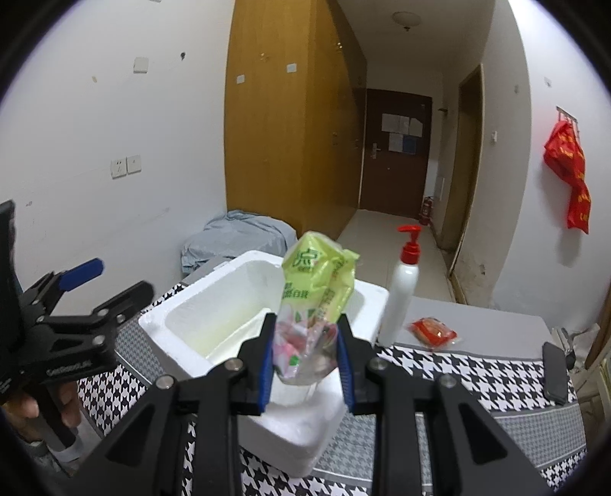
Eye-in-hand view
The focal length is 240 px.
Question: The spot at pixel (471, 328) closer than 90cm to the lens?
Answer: Yes.

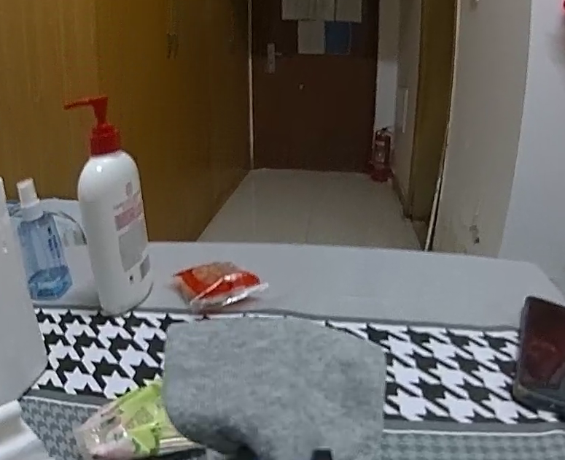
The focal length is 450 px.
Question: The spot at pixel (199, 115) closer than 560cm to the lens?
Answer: Yes.

